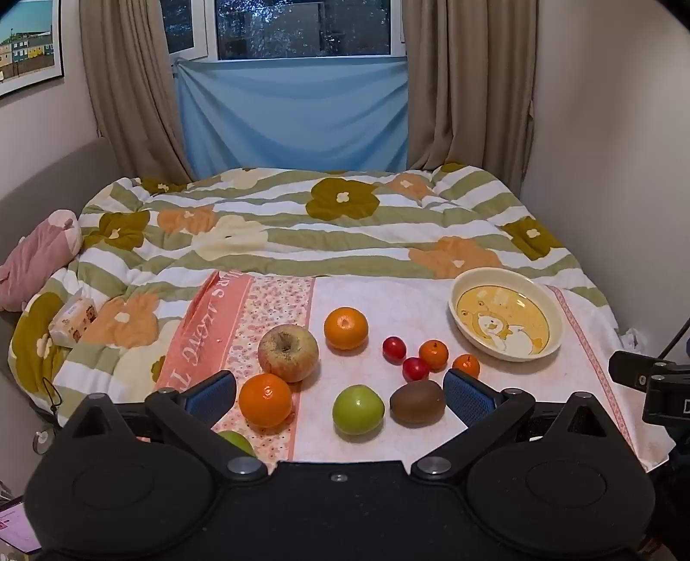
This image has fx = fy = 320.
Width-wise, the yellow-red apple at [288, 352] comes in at 0.072 m.
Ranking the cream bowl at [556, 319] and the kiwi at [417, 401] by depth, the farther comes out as the cream bowl.
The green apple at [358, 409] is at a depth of 0.322 m.
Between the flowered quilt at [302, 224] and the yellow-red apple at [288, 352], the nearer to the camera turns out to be the yellow-red apple.
